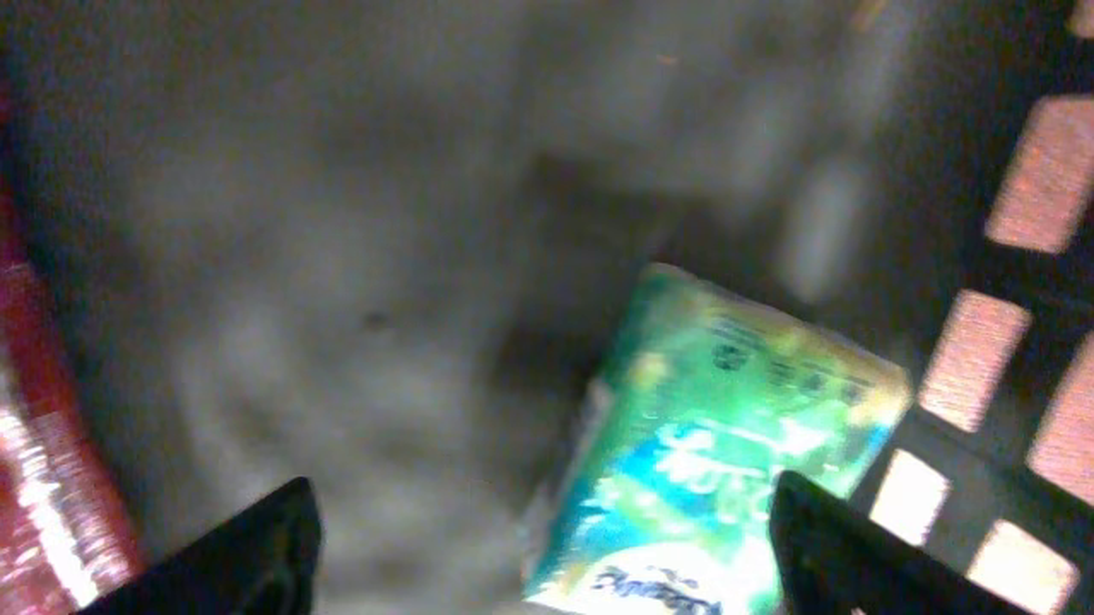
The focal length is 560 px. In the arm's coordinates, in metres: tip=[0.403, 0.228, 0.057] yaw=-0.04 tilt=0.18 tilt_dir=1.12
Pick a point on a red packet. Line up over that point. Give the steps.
Red packet: at (52, 462)
Spot straight below the gripper: (533, 410)
Error right in the image ≈ -0.095 m
Error up in the image ≈ -0.002 m
Image right, in the arm's axes = (cos(yaw), sin(yaw)) = (cos(-0.04), sin(-0.04)) = (0.999, -0.040)
Image up, in the arm's axes = (-sin(yaw), cos(yaw)) = (0.040, 0.999)
Move = error right * image right + error up * image up = -0.095 * (0.999, -0.040) + (-0.002) * (0.040, 0.999) = (-0.095, 0.002) m
Target = tip + move = (0.403, 0.228) + (-0.095, 0.002) = (0.308, 0.230) m
Length of the move = sqrt((-0.095)^2 + 0.002^2) = 0.095 m
Lined up before the move (within 0.02 m)? 0.095 >= 0.02, so no
